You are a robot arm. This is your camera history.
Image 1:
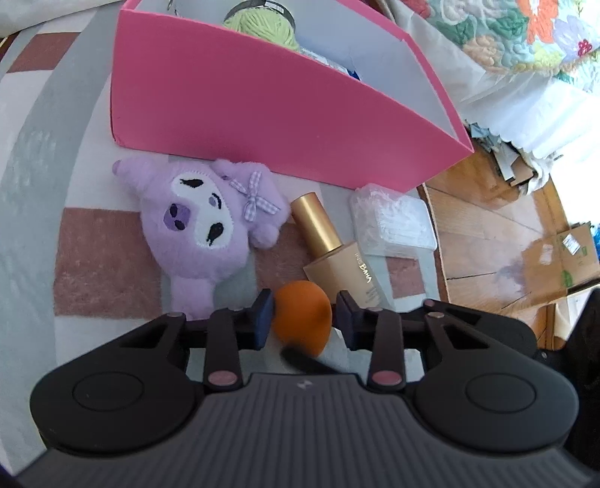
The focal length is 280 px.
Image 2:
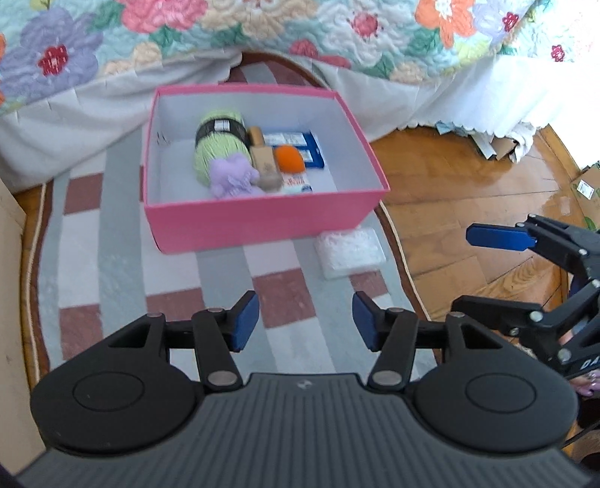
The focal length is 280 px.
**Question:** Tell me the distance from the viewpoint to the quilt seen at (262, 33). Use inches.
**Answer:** 13.5 inches

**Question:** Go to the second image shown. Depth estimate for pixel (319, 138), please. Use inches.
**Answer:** 19.1 inches

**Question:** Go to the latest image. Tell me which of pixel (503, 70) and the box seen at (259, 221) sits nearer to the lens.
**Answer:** the box seen at (259, 221)

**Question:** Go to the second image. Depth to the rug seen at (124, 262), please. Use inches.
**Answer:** 11.9 inches

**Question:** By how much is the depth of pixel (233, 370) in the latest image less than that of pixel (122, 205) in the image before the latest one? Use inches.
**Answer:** 3.5 inches

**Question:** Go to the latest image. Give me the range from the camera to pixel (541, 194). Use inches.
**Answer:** 33.0 inches

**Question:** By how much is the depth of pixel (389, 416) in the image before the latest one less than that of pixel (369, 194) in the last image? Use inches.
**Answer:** 11.2 inches

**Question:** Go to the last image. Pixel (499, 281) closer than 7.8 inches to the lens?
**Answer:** no

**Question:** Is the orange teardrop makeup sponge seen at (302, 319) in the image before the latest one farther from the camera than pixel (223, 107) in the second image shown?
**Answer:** no

